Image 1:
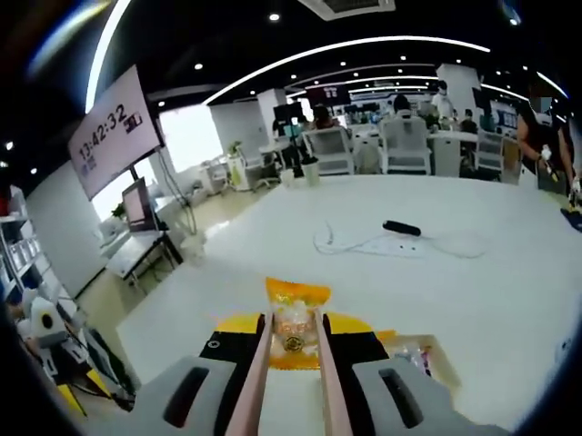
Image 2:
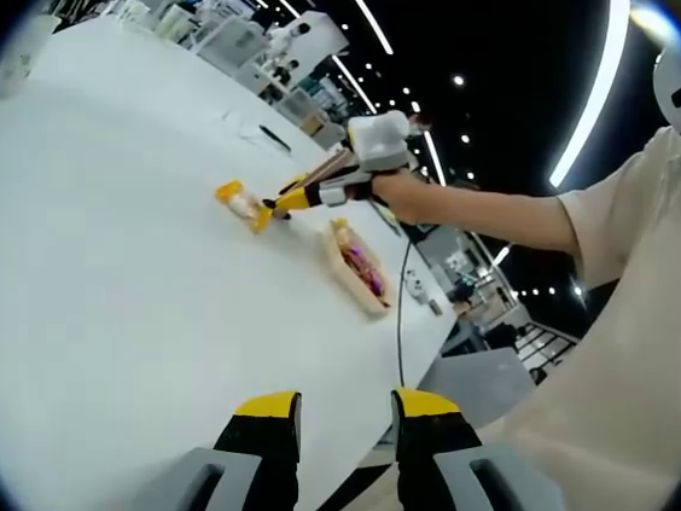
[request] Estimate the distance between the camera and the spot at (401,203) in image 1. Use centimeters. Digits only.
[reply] 61.8
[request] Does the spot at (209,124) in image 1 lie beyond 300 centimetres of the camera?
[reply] yes
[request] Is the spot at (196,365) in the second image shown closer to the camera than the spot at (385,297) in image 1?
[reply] yes
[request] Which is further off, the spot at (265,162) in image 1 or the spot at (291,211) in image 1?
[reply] spot at (265,162) in image 1
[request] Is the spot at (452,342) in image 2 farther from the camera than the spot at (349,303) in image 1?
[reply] yes
